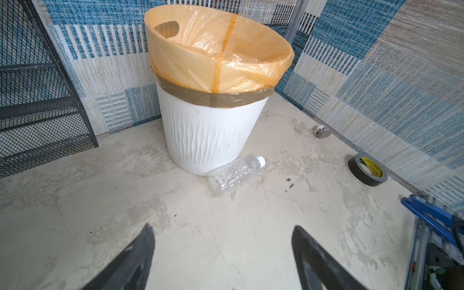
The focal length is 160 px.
Q: If you're looking at the tape roll at column 374, row 177 in the image and want to look at the bottle at column 228, row 176 next, which way do you shift your gaze, right or left?
A: left
Q: If the tape roll at column 374, row 177 were moved to the other side of the bottle at column 228, row 176, which way would it travel in the picture, right or left?
A: left
